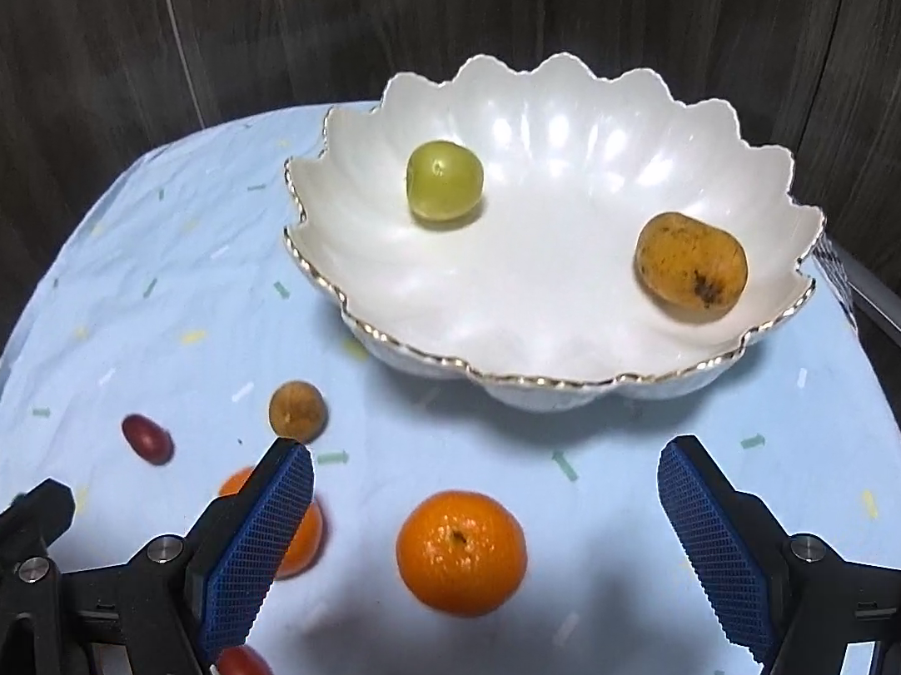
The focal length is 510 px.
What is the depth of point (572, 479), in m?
0.209
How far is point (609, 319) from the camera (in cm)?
26.1
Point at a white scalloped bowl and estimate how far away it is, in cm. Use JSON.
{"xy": [525, 301], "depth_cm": 27.0}
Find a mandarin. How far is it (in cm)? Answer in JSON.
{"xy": [460, 553], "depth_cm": 15.7}
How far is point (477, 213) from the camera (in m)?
0.321
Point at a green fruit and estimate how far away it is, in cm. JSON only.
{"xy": [442, 170], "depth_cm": 28.5}
